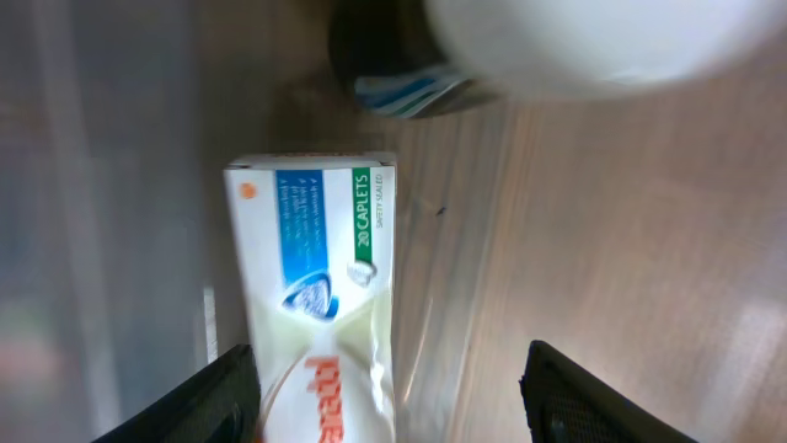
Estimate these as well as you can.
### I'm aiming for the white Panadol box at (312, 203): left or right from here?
Left.

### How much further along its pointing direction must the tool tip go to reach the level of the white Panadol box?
Approximately 4.0 cm.

